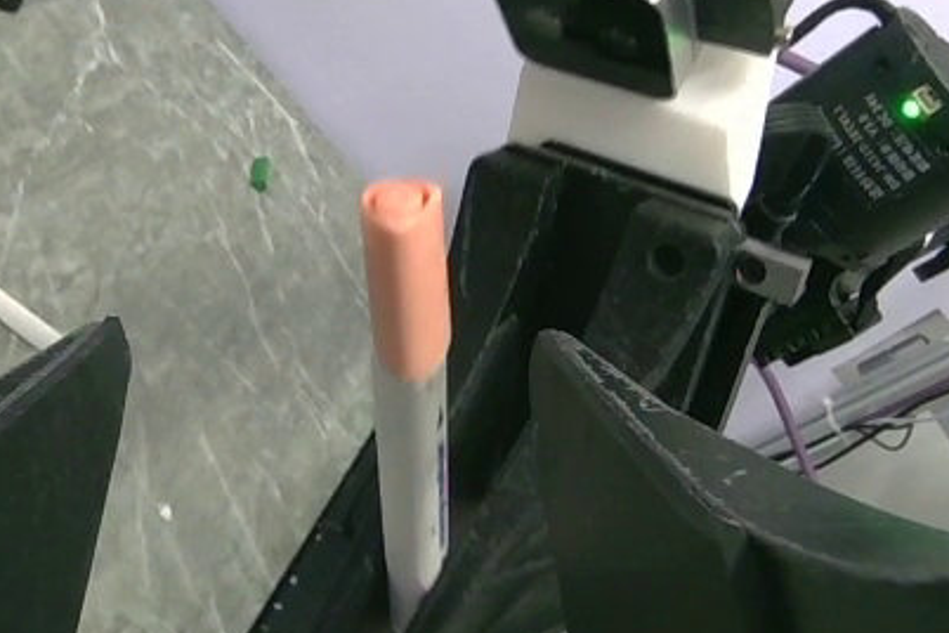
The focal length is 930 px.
Is the white pen located at [402, 209] on the gripper's line, within 1.5 cm?
No.

At what distance from the camera does the white pen located at [402, 209] appear, in centimetres? Just the number.
12.7

